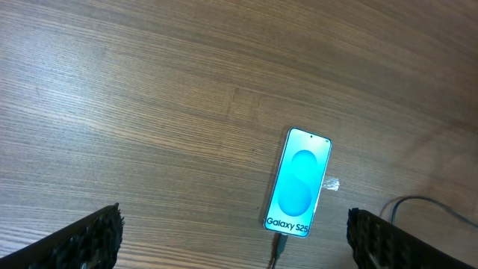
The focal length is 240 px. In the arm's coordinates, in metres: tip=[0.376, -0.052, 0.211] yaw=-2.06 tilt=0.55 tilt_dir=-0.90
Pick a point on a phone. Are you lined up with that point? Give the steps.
Phone: pixel (306, 152)
Spot straight below the gripper: (197, 167)
Offset right in the picture ≈ 0.153 m
Offset up in the picture ≈ 0.020 m
Picture right, in the arm's axes = (cos(yaw), sin(yaw)) = (cos(-2.06), sin(-2.06)) = (-0.470, -0.883)
Picture up, in the arm's axes = (-sin(yaw), cos(yaw)) = (0.883, -0.470)
Move = offset right * picture right + offset up * picture up = 0.153 * (-0.470, -0.883) + 0.020 * (0.883, -0.470) = (-0.054, -0.144) m
Target = tip + move = (0.376, -0.052) + (-0.054, -0.144) = (0.322, -0.196) m
Length of the move = sqrt((-0.054)^2 + (-0.144)^2) = 0.154 m
Lined up (within 0.02 m)? 0.154 >= 0.02, so no
